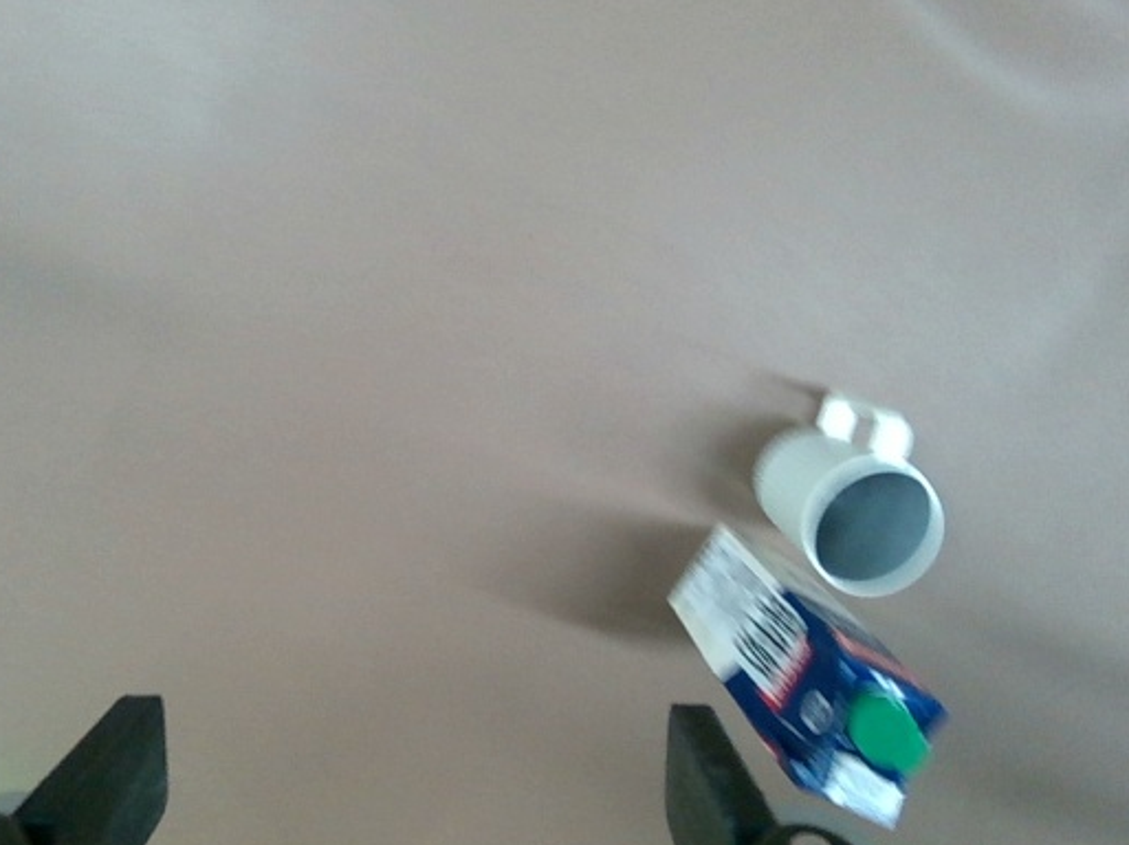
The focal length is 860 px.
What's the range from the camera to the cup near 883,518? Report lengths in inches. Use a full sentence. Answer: Relative to the camera, the cup near 883,518 sits at a depth of 22.6in.
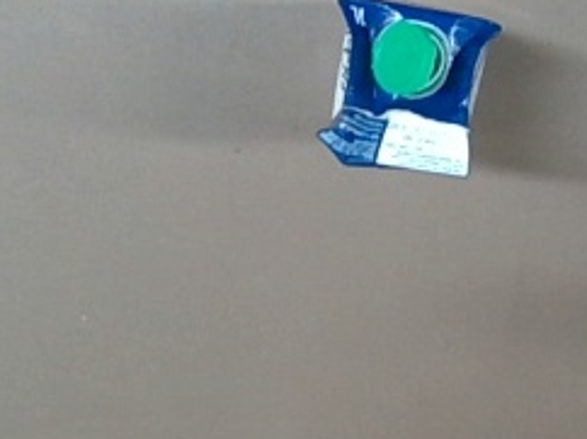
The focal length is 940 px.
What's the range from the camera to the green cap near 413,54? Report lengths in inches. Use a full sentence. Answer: Relative to the camera, the green cap near 413,54 sits at a depth of 15.2in.
